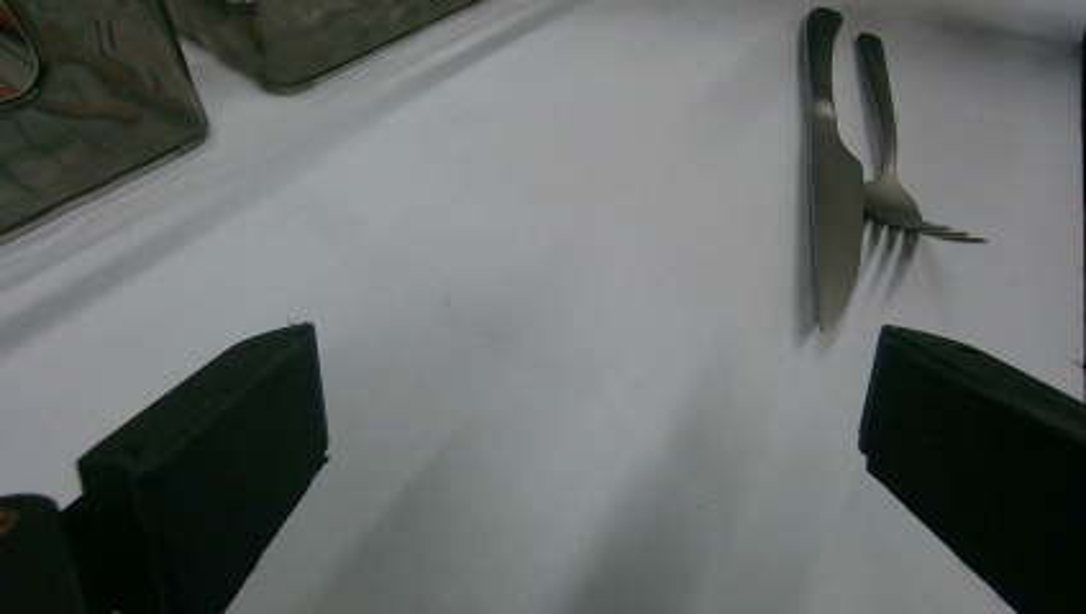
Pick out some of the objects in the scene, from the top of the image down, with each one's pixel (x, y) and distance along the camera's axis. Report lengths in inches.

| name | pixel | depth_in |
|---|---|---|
| clear plastic container | [98, 93] | 5.5 |
| metal table knife | [836, 177] | 8.0 |
| metal fork | [887, 203] | 7.9 |

